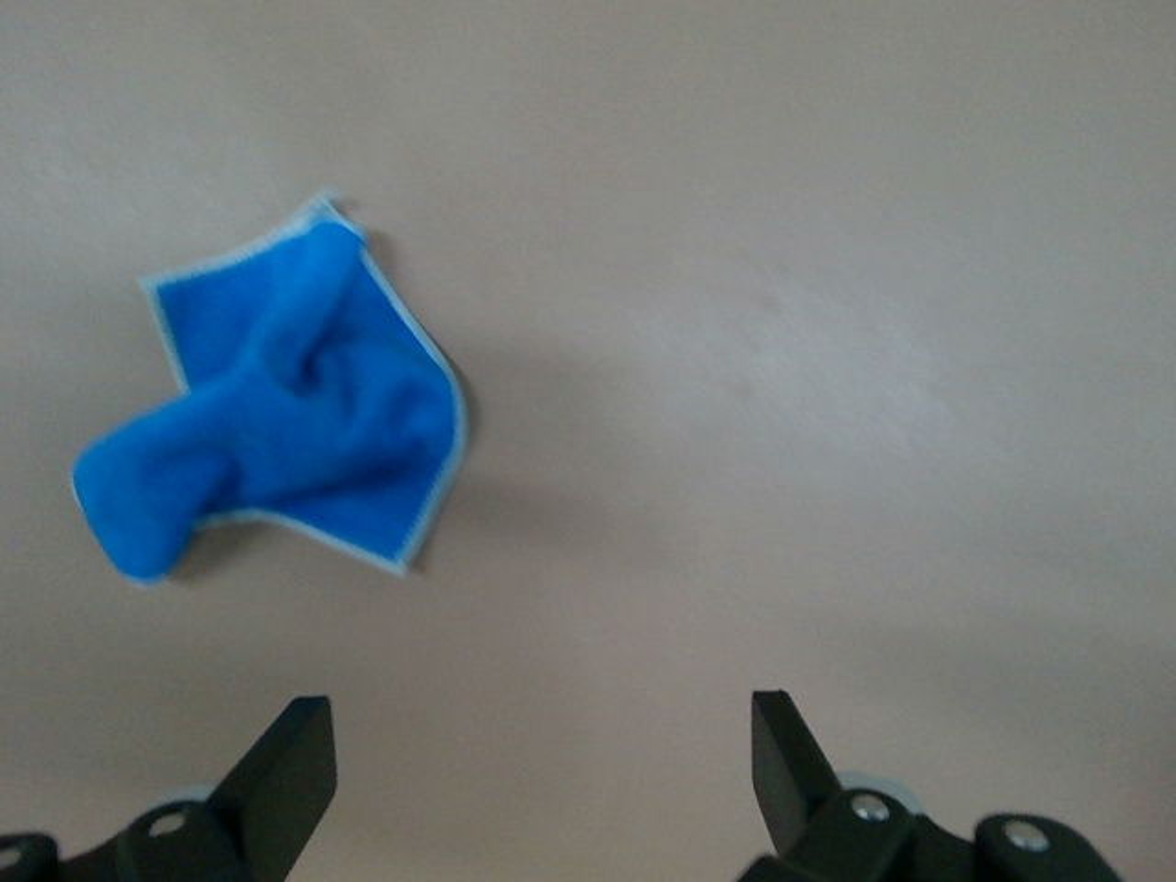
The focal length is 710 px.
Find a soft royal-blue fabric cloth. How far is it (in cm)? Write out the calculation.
Pixel: (316, 421)
Endpoints: (87, 515), (436, 348)
Size in the image = √((436 - 87)² + (515 - 348)²) = 387 px
Physical size ≈ 19.9 cm
Depth = focal length × physical size / size in the image = 710 × 19.9 / 387 = 36.5 cm
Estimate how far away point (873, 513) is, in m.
0.384
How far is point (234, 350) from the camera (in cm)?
37.9
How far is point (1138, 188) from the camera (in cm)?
35.9
